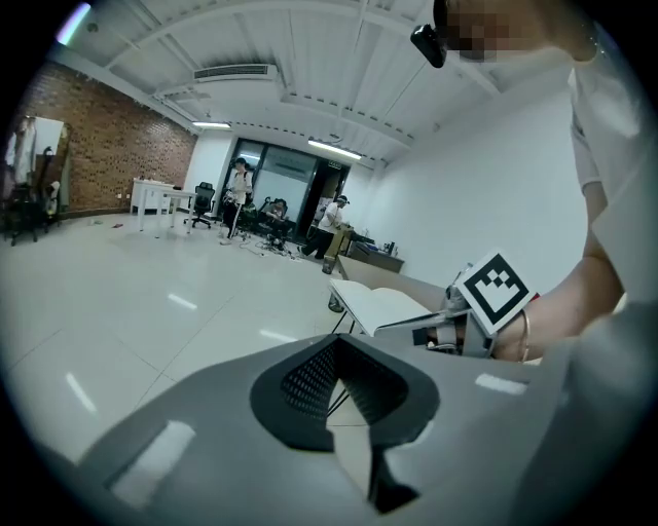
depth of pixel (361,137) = 2.74 metres
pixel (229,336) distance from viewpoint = 0.89 metres
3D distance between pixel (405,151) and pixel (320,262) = 2.81 metres
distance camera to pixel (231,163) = 3.54 metres
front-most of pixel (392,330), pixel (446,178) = Pixel (392,330)
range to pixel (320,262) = 3.20 metres
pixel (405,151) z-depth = 2.46 metres
